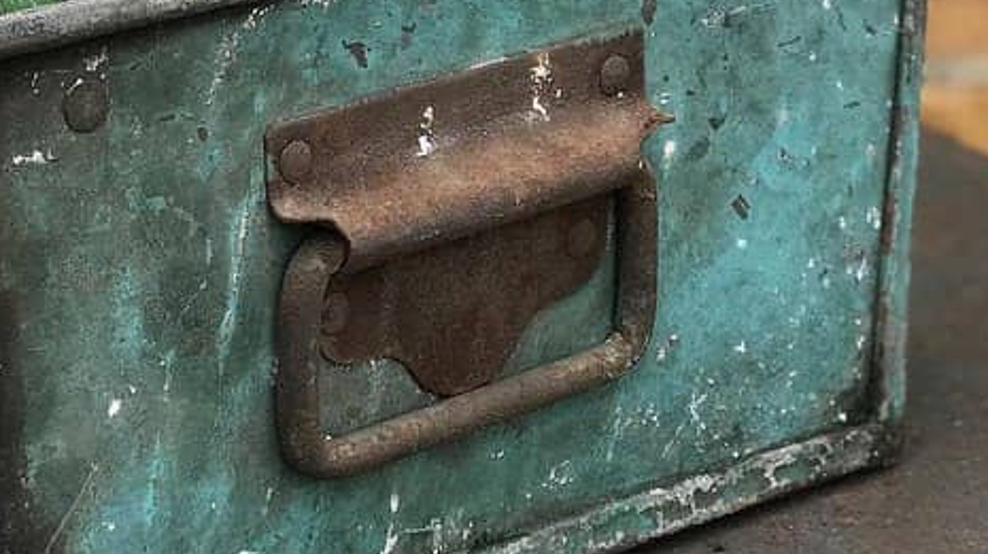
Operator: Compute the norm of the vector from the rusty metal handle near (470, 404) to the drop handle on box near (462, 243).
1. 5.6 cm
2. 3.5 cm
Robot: 2
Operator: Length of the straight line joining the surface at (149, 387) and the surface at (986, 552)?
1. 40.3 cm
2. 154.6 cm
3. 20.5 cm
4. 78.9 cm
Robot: 3
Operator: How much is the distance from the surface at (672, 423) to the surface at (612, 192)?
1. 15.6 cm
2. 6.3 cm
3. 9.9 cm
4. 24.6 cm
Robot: 2
